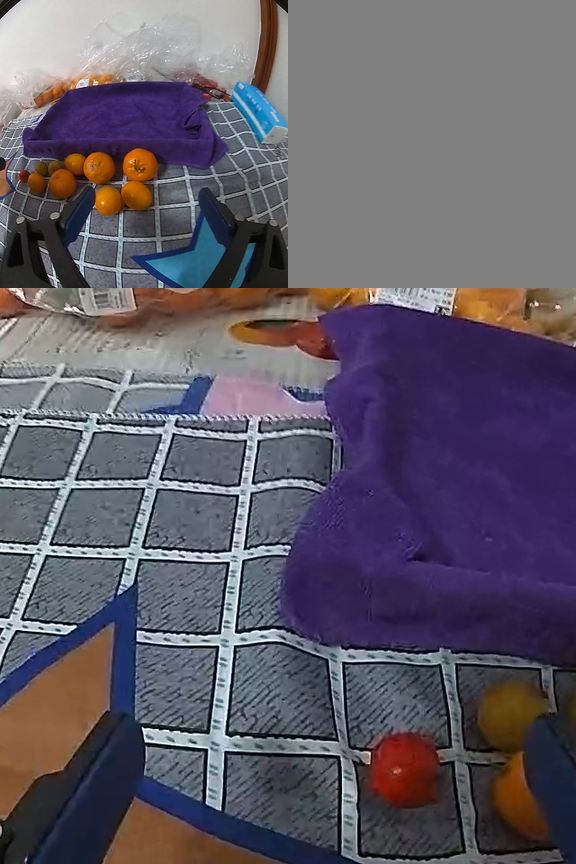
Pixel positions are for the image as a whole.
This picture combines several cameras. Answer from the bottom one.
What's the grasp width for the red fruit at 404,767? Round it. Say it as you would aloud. Two centimetres
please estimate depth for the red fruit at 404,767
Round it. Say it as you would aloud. Sixteen centimetres
